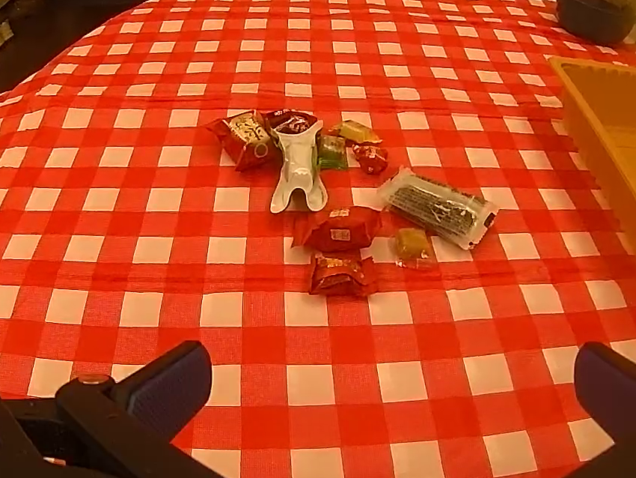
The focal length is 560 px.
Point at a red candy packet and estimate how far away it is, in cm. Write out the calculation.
Position in the image: (348, 228)
Edge pixels: (293, 236), (378, 225)
Size in the image = √((378 - 293)² + (236 - 225)²) = 86 px
Real size ≈ 6.2 cm
Depth = focal length · real size / size in the image = 560 · 6.2 / 86 = 40.4 cm
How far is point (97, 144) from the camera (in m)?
0.457
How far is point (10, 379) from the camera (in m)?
0.279
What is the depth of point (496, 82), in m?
0.629
